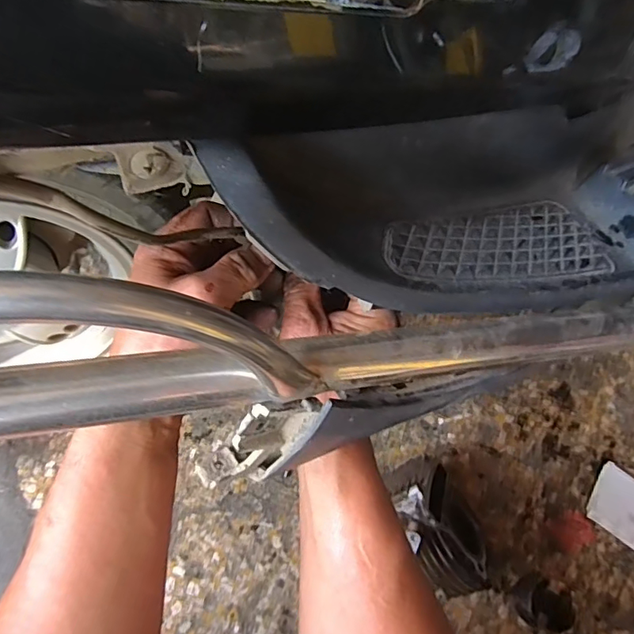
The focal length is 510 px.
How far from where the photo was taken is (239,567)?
571mm

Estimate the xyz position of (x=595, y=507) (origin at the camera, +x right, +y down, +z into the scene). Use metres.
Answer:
(0.332, 0.226, 0.640)

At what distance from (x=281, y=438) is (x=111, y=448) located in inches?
3.86

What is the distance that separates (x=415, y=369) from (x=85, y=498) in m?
0.172

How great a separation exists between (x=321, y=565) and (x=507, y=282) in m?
0.185

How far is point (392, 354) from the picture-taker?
202 millimetres

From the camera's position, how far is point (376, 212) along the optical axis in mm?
235

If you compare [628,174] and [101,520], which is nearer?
[101,520]

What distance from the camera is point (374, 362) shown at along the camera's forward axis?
0.198 meters

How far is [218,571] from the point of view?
566 mm

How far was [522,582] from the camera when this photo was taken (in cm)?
59.8

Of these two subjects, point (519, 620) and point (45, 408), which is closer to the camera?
point (45, 408)

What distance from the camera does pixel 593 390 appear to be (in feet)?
2.295

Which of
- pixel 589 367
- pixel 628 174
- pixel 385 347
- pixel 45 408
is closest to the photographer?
pixel 45 408

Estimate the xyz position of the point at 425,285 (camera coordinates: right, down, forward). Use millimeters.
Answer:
(46, -14, 220)

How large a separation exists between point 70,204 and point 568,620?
0.642 m

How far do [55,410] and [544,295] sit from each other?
8.44 inches

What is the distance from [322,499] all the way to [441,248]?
0.157 m

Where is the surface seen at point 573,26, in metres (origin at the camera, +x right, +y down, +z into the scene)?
(0.156, -0.178, 0.309)

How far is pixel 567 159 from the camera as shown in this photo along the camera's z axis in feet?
1.026

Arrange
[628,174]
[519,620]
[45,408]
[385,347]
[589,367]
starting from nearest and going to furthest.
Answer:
[45,408] → [385,347] → [628,174] → [519,620] → [589,367]

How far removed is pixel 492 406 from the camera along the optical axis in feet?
2.212

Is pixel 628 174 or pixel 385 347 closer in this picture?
pixel 385 347
